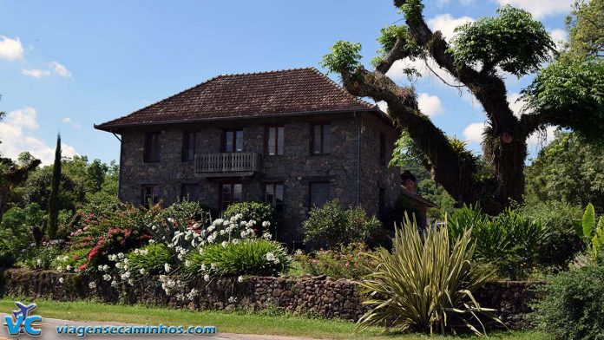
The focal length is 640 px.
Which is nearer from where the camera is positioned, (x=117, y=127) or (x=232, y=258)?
(x=232, y=258)

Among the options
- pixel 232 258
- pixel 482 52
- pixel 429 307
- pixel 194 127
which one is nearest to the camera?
pixel 429 307

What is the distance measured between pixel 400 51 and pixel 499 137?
185 inches

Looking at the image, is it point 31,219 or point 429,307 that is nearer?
point 429,307

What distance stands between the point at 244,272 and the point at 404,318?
16.1ft

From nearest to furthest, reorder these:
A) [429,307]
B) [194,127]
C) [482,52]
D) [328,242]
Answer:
[429,307] < [482,52] < [328,242] < [194,127]

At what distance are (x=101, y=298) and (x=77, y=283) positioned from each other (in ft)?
3.69

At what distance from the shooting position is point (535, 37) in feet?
62.7

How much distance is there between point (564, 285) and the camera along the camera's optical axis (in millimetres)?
9953

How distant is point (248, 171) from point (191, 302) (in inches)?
497

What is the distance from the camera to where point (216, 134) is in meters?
29.3

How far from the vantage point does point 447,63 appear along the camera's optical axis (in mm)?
19891

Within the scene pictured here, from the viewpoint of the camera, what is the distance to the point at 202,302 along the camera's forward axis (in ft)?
50.2

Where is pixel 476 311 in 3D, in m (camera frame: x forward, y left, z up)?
(11.68, -3.21, -2.61)

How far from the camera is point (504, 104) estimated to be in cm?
1914

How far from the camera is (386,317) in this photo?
1192cm

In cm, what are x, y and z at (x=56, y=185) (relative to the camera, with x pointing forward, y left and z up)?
(3275, 1262, -78)

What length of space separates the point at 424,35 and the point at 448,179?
4668 millimetres

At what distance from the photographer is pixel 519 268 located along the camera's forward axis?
12.6 metres

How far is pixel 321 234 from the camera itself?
24.3m

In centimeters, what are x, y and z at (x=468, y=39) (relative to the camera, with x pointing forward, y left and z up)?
(1906, -498, 391)

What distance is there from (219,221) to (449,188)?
282 inches

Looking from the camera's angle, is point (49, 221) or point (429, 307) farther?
point (49, 221)
